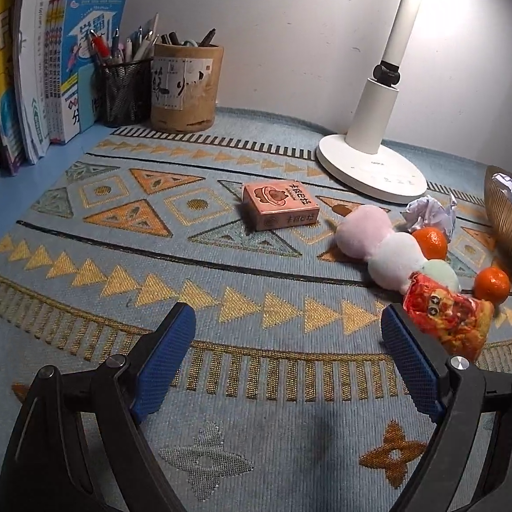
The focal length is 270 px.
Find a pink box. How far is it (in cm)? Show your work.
Position in the image: (275, 203)
Edge pixels: (247, 208), (313, 199)
Span in the image = sqrt((313 - 247)^2 + (208 - 199)^2) = 67 px
Physical span: about 5.7 cm
Depth = focal length * physical span / span in the image = 270 * 5.7 / 67 = 23.0 cm
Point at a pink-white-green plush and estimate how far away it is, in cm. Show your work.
Position in the image: (366, 227)
Edge pixels: (346, 215), (377, 245)
Span in the image = sqrt((377 - 346)^2 + (245 - 215)^2) = 43 px
Physical span: about 3.3 cm
Depth = focal length * physical span / span in the image = 270 * 3.3 / 43 = 20.7 cm
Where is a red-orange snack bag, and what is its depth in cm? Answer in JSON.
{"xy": [459, 319], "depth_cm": 14.4}
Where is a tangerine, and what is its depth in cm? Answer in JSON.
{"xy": [491, 285], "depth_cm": 18.8}
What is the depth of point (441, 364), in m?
0.068
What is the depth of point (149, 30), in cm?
28.6
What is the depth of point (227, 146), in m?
0.320
